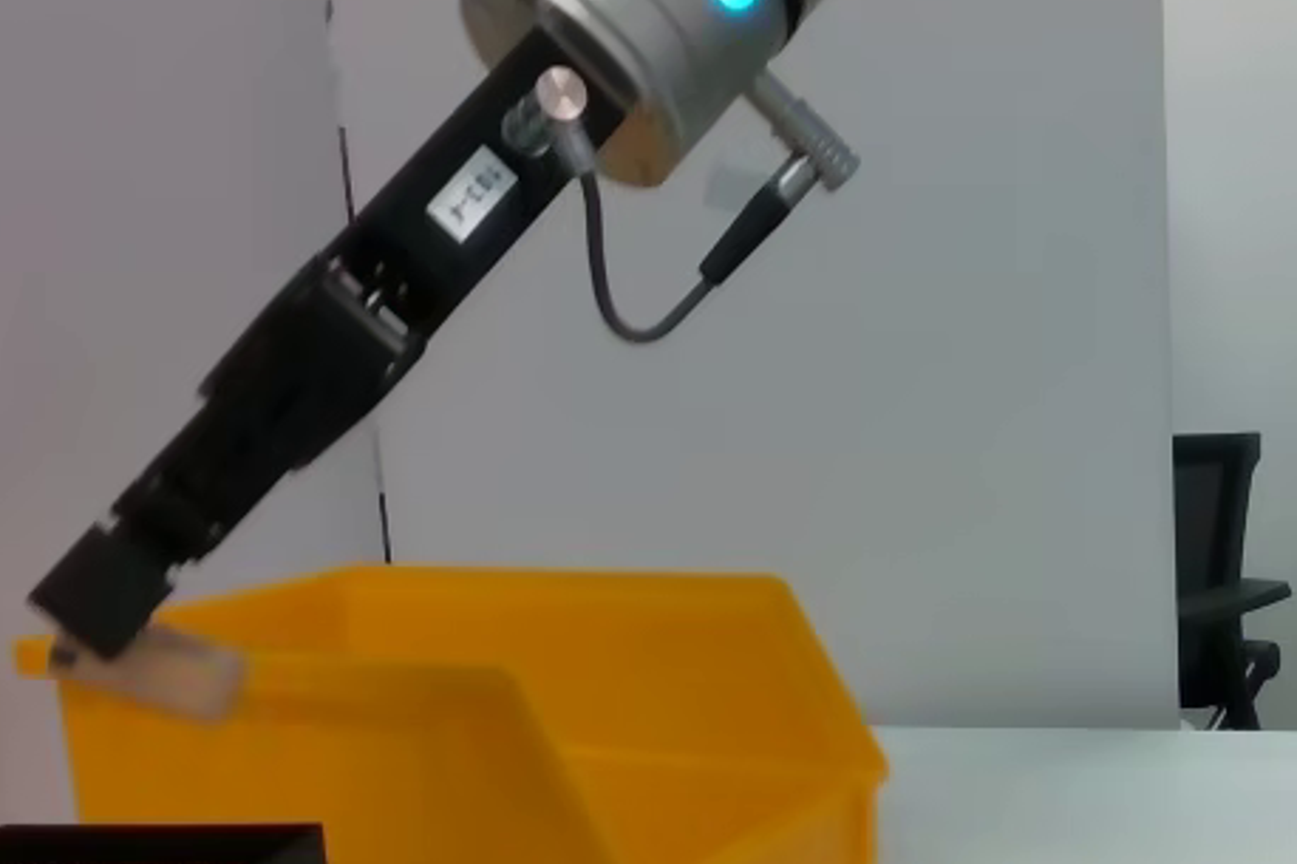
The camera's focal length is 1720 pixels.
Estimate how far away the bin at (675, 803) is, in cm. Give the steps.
Actual size ~ 23.1 cm
Edge pixels: (83, 817), (870, 836)
Size in pixels = sqrt((870 - 83)**2 + (836 - 817)**2) = 787 px
Depth = focal length * actual size / size in pixels = 1720 * 23.1 / 787 = 50.5 cm
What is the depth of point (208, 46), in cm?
74.5
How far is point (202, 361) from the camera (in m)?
0.741
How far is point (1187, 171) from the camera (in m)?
2.582
